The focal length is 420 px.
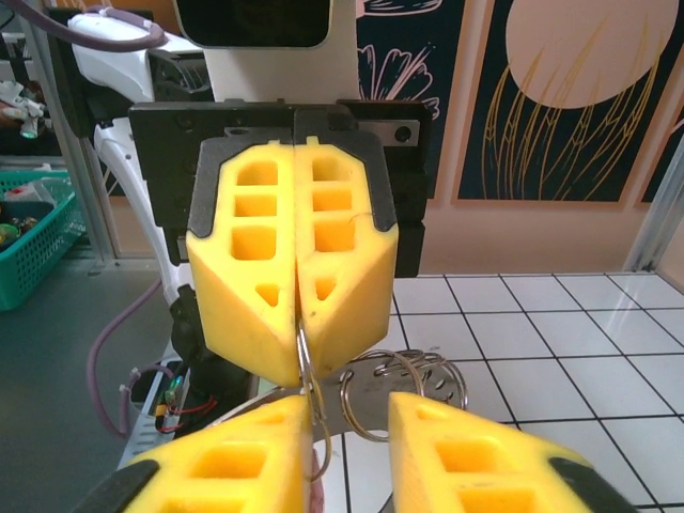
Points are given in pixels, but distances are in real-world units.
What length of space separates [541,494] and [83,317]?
0.683 meters

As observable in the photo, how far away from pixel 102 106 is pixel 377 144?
0.401 metres

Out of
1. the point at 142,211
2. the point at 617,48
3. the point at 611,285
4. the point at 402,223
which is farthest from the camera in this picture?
the point at 611,285

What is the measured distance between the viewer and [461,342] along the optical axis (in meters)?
0.594

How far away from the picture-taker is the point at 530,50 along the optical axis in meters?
0.634

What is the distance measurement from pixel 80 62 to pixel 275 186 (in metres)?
0.382

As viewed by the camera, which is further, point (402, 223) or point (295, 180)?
point (402, 223)

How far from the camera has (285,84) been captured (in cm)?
14.9

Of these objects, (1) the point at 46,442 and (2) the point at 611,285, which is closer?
(1) the point at 46,442

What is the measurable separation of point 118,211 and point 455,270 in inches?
24.31

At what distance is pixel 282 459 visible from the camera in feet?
0.212

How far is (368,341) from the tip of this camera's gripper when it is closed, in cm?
1.9

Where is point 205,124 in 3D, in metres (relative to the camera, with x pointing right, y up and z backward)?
(-0.043, 0.044, -0.134)

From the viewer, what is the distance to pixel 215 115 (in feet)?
0.439

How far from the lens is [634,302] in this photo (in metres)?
0.688

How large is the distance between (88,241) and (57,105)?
27.6cm

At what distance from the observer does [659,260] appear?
812 millimetres

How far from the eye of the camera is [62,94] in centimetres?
40.6

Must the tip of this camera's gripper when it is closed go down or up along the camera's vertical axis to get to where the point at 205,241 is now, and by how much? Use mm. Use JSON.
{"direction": "up", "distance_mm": 39}

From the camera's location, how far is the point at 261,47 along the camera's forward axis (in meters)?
0.128

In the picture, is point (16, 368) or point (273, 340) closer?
point (273, 340)

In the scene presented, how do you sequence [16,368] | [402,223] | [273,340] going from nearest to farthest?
[273,340], [402,223], [16,368]

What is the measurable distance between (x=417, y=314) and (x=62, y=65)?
1.720ft

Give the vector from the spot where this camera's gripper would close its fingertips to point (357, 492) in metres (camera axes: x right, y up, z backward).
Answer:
(0.013, -0.189, -0.313)

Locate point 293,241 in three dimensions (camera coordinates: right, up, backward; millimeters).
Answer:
(-11, 5, -100)

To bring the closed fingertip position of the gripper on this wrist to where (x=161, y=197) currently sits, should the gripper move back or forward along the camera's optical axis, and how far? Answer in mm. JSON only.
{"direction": "forward", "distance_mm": 53}

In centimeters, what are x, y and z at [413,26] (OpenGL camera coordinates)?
(10.3, 33.8, -60.3)
